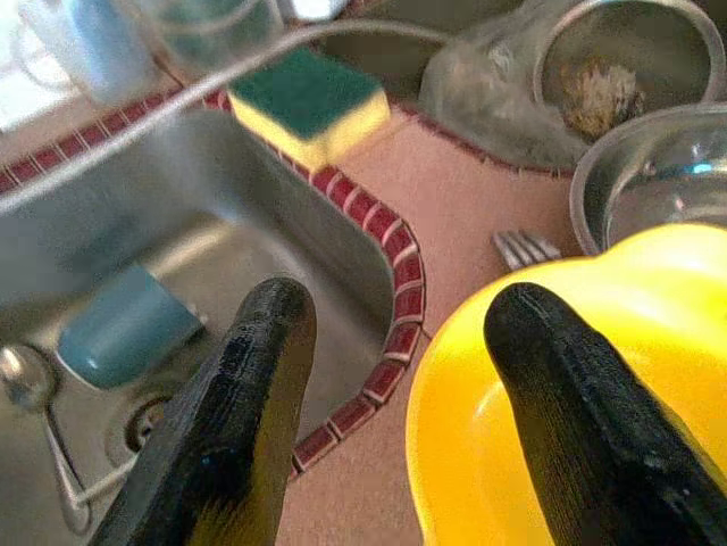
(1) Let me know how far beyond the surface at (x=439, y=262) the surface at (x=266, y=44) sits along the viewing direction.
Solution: The gap is 14 cm.
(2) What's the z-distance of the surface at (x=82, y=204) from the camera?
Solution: 38 cm, roughly.
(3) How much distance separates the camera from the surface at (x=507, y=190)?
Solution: Looks like 25 cm.
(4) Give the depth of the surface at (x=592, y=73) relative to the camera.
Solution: Roughly 50 cm from the viewpoint.
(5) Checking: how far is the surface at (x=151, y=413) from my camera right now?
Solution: About 40 cm.
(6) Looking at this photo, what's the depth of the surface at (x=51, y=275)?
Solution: Looks like 41 cm.
